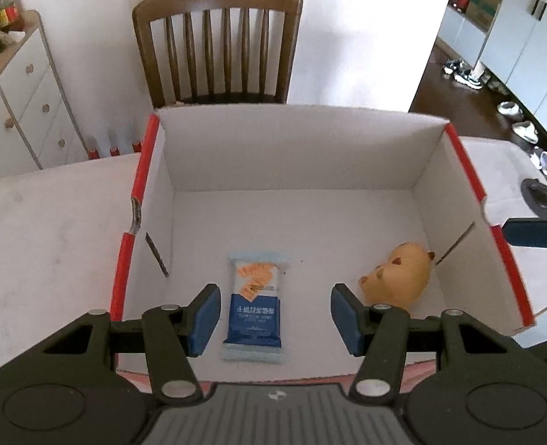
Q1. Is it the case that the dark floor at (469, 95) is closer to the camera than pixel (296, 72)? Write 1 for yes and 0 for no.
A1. 0

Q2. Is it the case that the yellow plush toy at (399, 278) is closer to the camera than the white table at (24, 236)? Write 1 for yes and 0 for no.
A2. 1

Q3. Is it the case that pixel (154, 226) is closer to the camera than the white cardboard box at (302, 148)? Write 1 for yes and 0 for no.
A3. 1

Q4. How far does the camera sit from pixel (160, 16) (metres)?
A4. 0.699

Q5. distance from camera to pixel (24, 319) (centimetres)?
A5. 24.9

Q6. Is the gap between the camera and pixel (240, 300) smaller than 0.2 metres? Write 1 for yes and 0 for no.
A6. 0

